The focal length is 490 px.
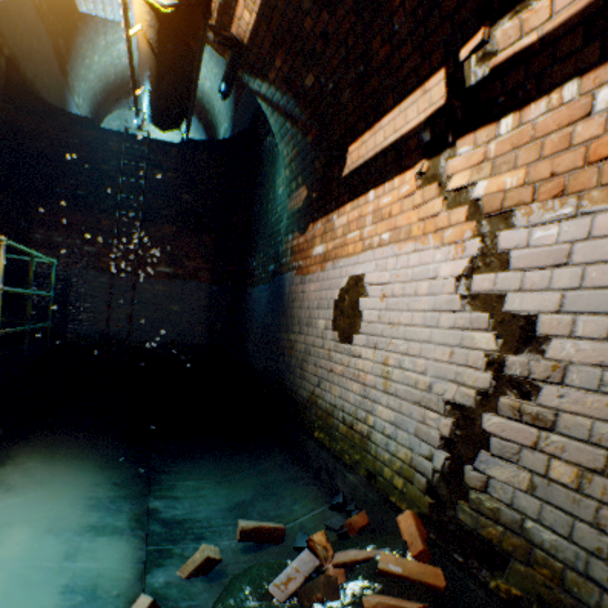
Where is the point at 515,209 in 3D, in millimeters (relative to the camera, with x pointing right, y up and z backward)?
(924, 395, -2339)

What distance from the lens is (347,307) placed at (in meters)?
4.03

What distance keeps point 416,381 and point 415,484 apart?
606mm

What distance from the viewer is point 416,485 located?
2769 mm

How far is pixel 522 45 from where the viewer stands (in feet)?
8.04

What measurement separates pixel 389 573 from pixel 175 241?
29.1 ft

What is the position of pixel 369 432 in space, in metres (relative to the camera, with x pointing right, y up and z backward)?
(0.46, -0.93, -3.47)

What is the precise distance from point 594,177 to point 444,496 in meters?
1.59

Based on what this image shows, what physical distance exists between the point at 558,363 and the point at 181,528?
274cm

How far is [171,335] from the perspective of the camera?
399 inches

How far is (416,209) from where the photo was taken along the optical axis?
328 centimetres

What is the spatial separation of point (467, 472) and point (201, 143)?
9419mm

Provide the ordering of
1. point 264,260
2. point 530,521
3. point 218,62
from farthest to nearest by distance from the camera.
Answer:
point 218,62, point 264,260, point 530,521

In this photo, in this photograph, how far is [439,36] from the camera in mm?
3047

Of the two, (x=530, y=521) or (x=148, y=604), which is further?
(x=148, y=604)

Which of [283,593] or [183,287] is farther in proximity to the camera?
[183,287]

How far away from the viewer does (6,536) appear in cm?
311

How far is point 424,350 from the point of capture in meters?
2.95

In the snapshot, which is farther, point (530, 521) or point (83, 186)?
point (83, 186)

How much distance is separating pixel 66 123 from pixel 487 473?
33.0ft

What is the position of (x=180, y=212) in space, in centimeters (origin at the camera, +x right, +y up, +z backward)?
(-255, 179, -1023)

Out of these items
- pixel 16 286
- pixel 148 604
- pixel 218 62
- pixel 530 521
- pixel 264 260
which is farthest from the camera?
pixel 218 62

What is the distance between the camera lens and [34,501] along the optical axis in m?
3.75
